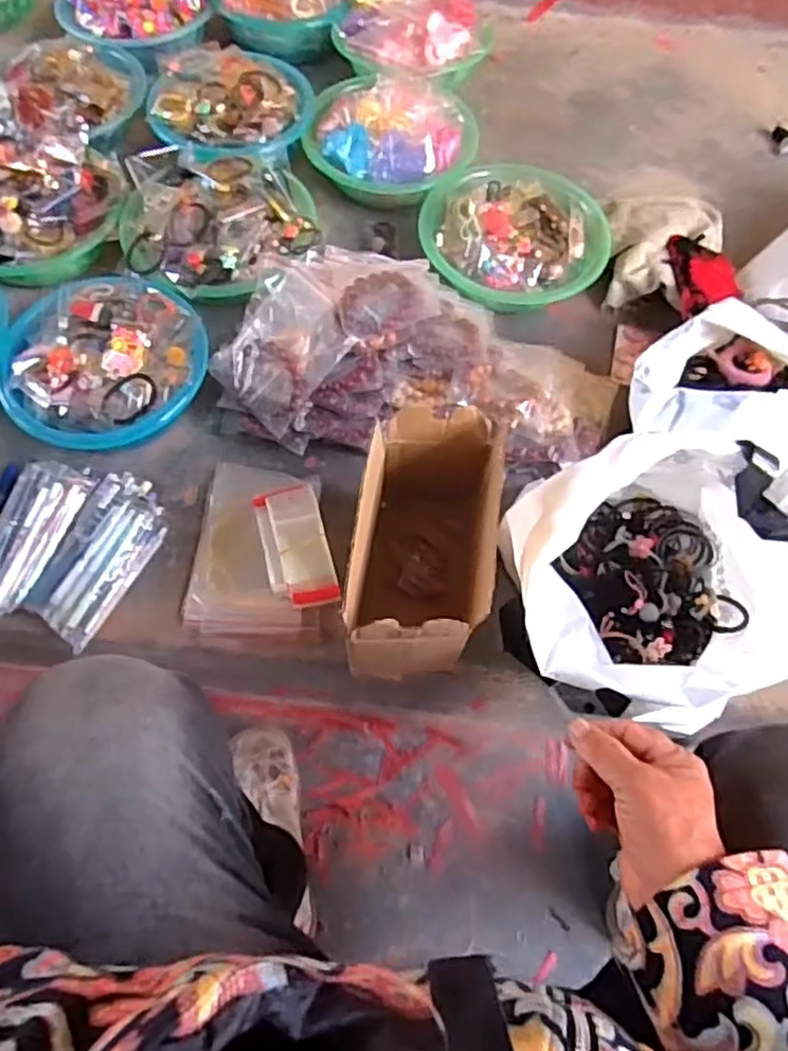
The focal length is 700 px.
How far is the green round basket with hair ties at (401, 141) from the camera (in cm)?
97.2
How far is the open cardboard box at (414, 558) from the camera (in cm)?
66.9
